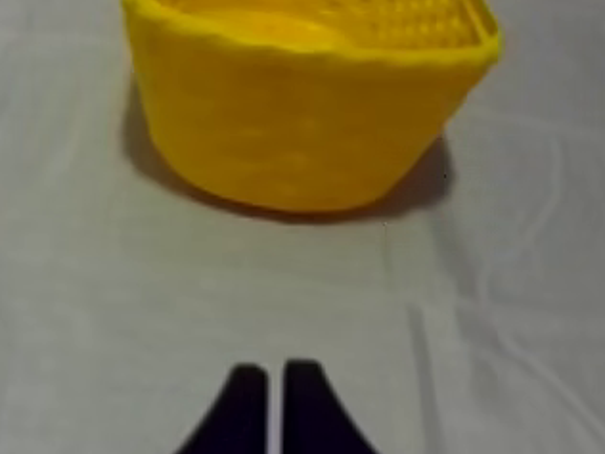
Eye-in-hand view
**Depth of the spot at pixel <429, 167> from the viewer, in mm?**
The spot at pixel <429, 167> has a depth from the camera of 427 millimeters.

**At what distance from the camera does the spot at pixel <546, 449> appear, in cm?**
Along the camera's viewing axis, the spot at pixel <546, 449> is 30.8 centimeters out.

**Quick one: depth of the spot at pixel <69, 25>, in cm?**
From the viewpoint of this photo, the spot at pixel <69, 25> is 45.8 centimeters away.

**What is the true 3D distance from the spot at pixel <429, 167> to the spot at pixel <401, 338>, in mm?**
A straight line from the spot at pixel <429, 167> to the spot at pixel <401, 338> would be 128 millimeters long.

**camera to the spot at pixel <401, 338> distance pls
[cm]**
Along the camera's viewing axis, the spot at pixel <401, 338> is 33.7 centimeters out.

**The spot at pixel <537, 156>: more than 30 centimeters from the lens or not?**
yep

